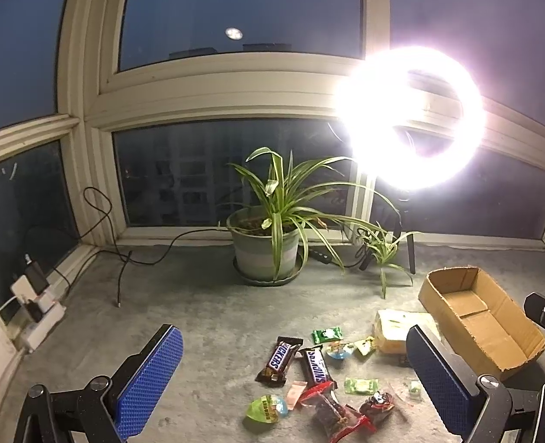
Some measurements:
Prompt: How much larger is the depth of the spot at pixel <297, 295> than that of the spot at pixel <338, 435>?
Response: 265 mm

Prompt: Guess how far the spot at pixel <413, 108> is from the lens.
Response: 493 mm

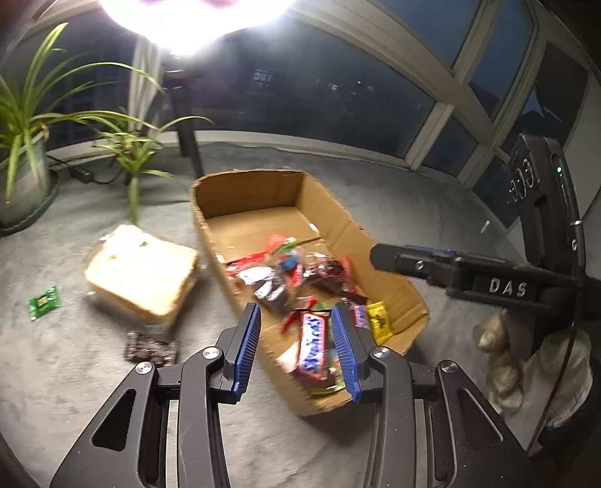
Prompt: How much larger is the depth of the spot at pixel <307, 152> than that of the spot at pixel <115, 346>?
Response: 394 mm

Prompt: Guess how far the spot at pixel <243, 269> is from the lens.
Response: 236 mm

